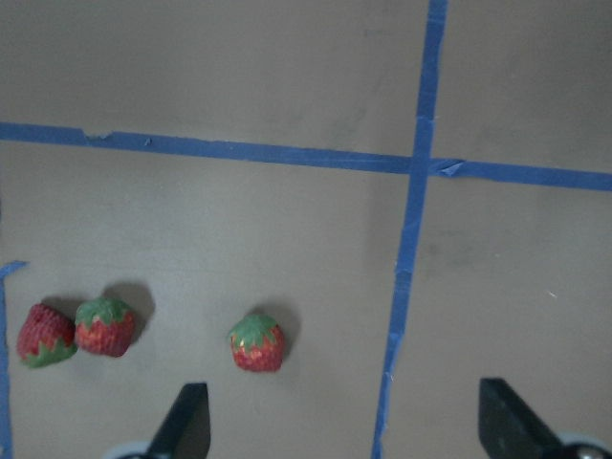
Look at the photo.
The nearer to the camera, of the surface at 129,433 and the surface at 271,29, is the surface at 271,29.
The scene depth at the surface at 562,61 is 23.5 centimetres.
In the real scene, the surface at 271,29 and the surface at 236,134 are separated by 5.8 centimetres, point to point.
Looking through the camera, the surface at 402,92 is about 24.0 centimetres away.
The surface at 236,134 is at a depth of 24.6 centimetres.
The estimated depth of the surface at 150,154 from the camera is 24.9 centimetres.
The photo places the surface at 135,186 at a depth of 25.3 centimetres.
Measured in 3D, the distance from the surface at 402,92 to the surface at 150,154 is 14.3 centimetres.
